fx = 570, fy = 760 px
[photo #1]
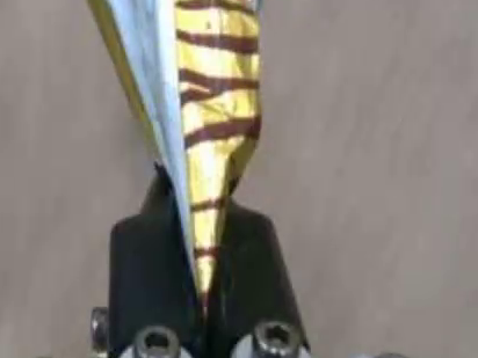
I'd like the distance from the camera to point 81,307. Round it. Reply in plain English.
The depth is 0.40 meters.
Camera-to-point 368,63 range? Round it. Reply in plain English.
Approximately 0.57 meters.
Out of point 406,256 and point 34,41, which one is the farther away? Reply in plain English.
Point 34,41 is deeper.
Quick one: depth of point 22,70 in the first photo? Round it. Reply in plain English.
Maybe 0.52 meters.
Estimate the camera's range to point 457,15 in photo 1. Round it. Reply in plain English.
It's about 0.62 meters away.
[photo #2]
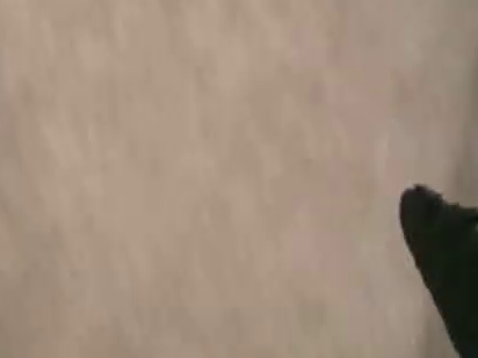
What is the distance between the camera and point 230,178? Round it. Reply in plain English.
0.53 meters from the camera.
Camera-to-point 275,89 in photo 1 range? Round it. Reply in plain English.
Maybe 0.54 meters.
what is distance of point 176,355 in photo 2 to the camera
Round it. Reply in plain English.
That's 0.43 meters.
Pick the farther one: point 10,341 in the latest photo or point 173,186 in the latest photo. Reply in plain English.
It would be point 173,186 in the latest photo.
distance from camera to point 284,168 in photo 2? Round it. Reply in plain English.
Somewhere near 0.57 meters.
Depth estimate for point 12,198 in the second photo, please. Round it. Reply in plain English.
0.42 meters.
